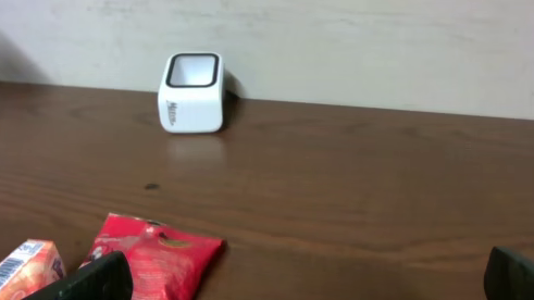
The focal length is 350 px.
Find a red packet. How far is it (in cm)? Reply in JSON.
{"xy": [169, 253], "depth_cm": 27.1}
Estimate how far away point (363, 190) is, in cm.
40.0
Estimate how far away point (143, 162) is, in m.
0.441
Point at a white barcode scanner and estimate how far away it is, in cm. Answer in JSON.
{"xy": [190, 90], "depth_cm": 48.0}
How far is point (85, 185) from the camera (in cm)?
39.9
